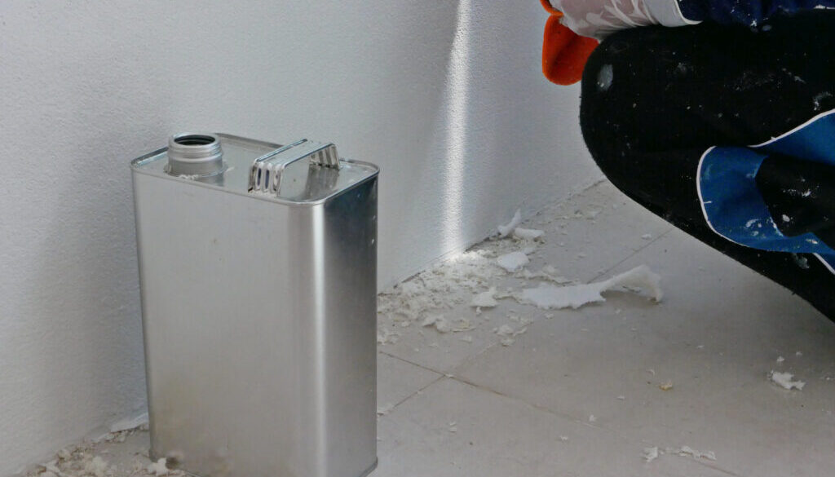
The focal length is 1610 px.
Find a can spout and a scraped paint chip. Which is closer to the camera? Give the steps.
Can spout: at (195, 155), depth ~ 151.3 cm
Scraped paint chip: at (591, 290), depth ~ 196.0 cm
Compare the depths: 151.3 < 196.0
Closer: can spout
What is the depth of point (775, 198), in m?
1.625
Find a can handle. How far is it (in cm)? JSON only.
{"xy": [286, 157], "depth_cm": 149.2}
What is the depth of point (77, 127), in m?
1.541
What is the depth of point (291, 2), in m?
1.714
